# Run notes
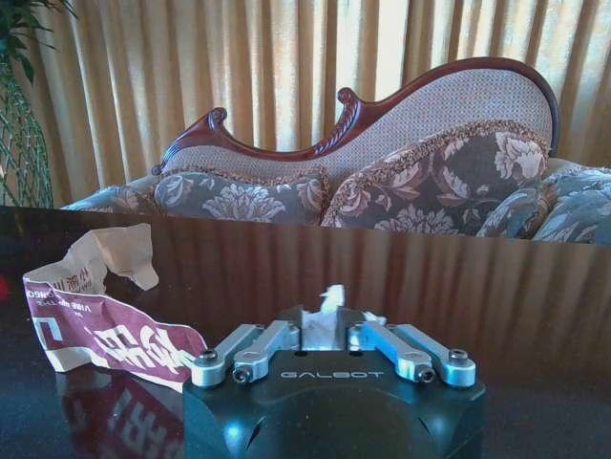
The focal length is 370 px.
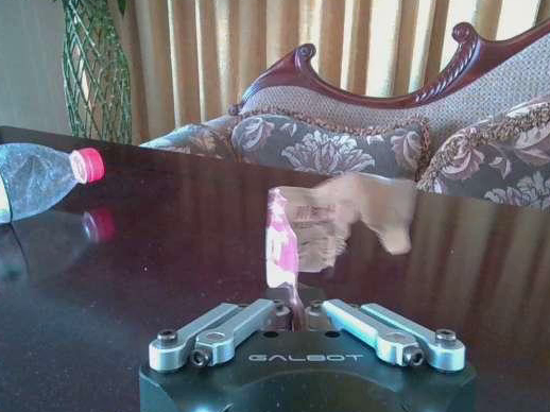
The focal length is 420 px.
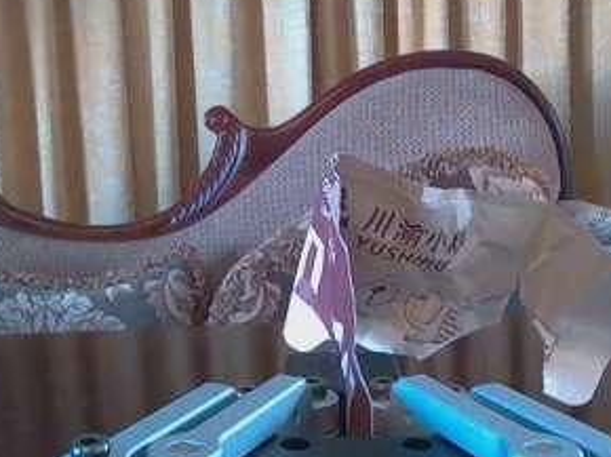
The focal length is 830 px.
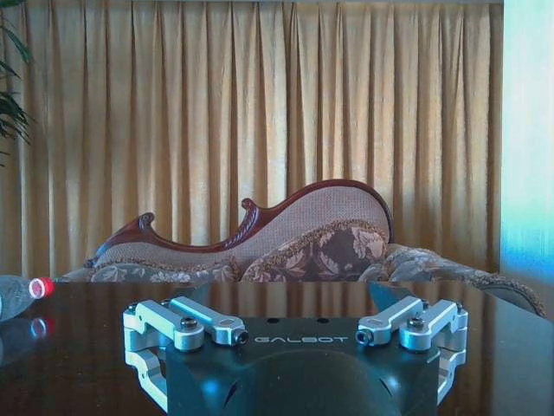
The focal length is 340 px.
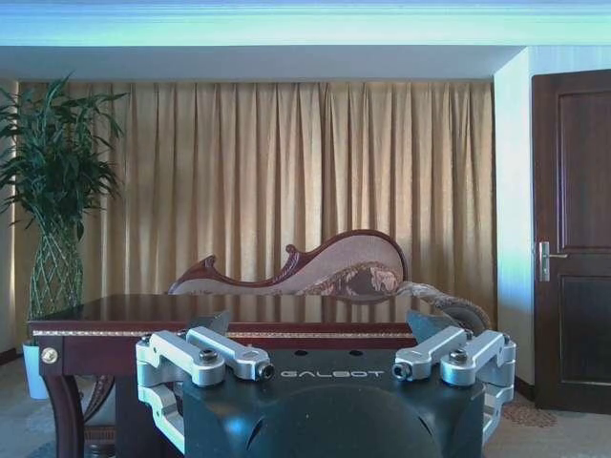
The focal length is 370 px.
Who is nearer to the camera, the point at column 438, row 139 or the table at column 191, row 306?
The table at column 191, row 306, it seems.
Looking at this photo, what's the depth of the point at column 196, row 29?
Roughly 2.40 m from the viewpoint.
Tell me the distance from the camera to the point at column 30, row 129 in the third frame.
Roughly 2.41 m.
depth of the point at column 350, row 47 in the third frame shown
It's 2.43 m away.
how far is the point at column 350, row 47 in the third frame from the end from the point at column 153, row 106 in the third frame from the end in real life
Estimated: 0.61 m.
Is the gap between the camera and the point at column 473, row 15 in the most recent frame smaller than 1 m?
no
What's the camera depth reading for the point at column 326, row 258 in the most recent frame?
I'd say 2.61 m.
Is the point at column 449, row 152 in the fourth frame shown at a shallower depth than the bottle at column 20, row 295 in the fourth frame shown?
no
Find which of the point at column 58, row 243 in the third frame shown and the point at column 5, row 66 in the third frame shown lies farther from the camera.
I'd go with the point at column 5, row 66 in the third frame shown.
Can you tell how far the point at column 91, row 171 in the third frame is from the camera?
Somewhere near 2.43 m.
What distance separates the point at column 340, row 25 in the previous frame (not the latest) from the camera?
About 2.41 m from the camera.
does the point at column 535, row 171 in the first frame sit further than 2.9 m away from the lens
no
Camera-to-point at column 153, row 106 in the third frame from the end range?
Its depth is about 2.40 m.
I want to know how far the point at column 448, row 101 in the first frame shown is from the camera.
Looks like 1.40 m.
